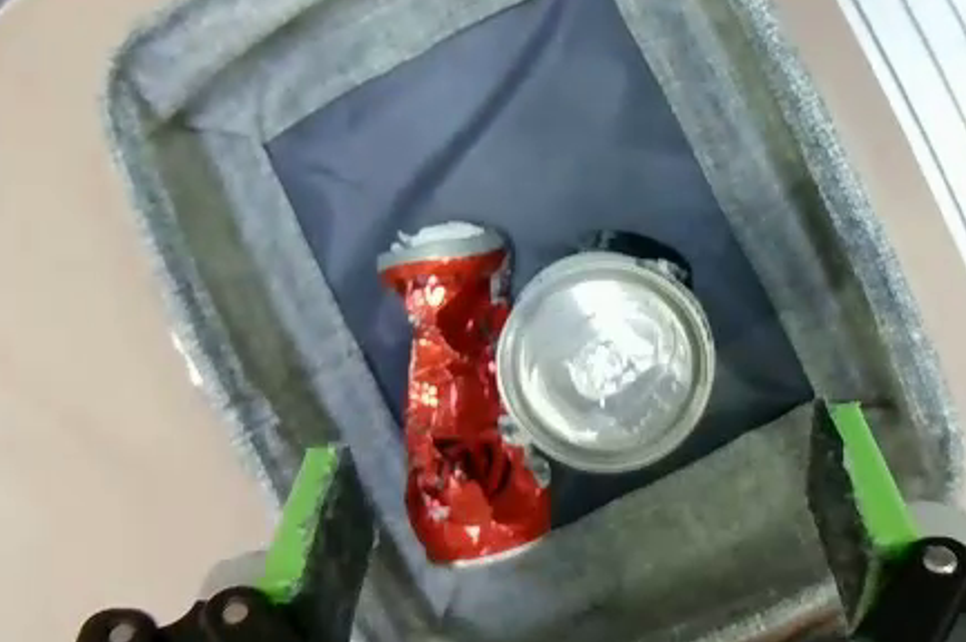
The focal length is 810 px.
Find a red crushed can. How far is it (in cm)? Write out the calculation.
Location: (478, 500)
Opposite edges: (438, 227), (485, 558)
Apparent size = √((485 − 438)² + (558 − 227)²) = 334 px
True size ≈ 12.3 cm
Distance from the camera = focal length × true size / apparent size = 810 × 12.3 / 334 = 29.8 cm
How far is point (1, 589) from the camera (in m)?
0.355
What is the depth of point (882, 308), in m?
0.246
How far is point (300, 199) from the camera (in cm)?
33.0
